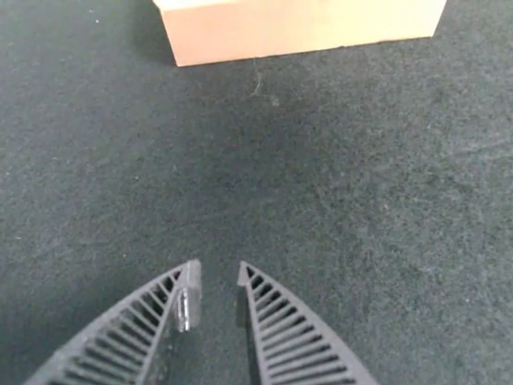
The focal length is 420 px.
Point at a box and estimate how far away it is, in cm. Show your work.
Pixel: (304, 29)
Endpoints: (167, 33), (433, 33)
Apparent size = 433 − 167 = 266 px
Physical size ≈ 14.8 cm
Depth = focal length × physical size / apparent size = 420 × 14.8 / 266 = 23.4 cm
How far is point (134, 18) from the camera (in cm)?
27.3
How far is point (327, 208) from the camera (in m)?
0.191
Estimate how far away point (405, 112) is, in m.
0.212
